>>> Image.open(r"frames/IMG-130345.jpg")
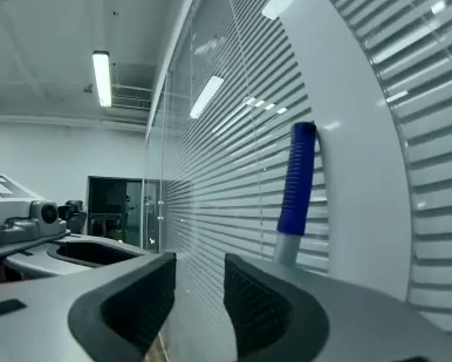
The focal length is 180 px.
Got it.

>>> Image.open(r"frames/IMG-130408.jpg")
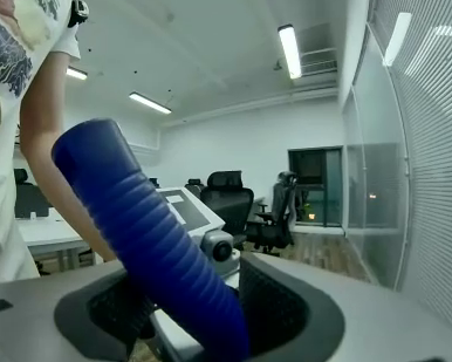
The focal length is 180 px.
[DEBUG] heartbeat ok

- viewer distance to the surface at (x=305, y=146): 386.5 cm
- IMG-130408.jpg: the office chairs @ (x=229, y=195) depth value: 158.6 cm
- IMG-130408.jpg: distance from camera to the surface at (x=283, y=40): 197.5 cm
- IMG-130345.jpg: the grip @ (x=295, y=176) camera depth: 19.9 cm
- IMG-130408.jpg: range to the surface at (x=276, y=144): 409.1 cm
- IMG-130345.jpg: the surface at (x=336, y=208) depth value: 20.2 cm
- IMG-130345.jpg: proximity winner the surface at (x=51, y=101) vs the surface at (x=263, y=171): The surface at (x=263, y=171)
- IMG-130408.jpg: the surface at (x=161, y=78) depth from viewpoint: 361.3 cm
